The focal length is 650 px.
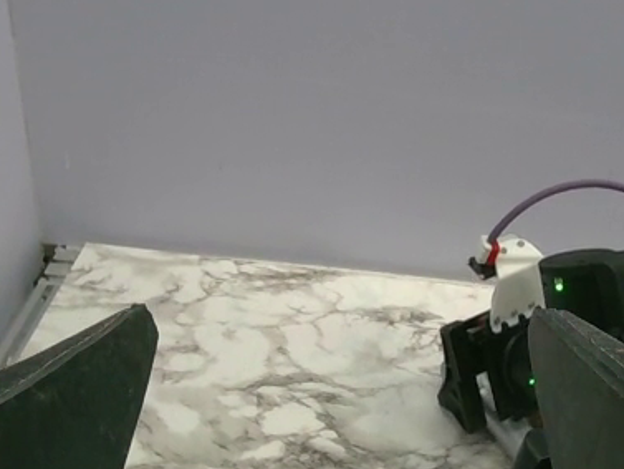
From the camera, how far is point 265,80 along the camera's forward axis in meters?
0.710

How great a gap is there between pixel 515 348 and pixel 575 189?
321 mm

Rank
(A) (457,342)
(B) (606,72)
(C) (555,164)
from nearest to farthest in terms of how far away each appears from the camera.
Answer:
(A) (457,342), (B) (606,72), (C) (555,164)

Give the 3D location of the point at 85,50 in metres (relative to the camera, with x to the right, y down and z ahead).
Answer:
(-0.234, -0.191, 0.700)

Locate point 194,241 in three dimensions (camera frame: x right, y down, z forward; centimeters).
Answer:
(-14.4, 0.8, 82.5)

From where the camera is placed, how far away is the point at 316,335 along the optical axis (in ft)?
2.351

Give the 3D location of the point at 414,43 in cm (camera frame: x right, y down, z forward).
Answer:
(10.9, -20.1, 68.1)

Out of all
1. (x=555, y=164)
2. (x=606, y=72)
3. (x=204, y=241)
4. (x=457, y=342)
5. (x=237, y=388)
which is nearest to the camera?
(x=457, y=342)

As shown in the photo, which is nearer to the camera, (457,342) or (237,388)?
(457,342)

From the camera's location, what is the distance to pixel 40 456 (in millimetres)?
101

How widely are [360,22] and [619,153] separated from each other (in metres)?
0.345

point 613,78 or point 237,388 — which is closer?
point 237,388

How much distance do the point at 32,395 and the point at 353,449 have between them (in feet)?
1.729

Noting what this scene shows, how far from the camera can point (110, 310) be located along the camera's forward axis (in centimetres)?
71.6

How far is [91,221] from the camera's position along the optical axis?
0.812 metres

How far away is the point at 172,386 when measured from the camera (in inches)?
24.98

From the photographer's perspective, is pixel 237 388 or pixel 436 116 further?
pixel 436 116

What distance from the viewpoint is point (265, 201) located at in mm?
791

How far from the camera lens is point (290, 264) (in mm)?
826

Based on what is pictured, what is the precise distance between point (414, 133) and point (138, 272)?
1.179 feet

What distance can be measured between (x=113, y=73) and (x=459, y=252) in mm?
458

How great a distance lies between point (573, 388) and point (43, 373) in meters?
0.091

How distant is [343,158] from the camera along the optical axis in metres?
0.757
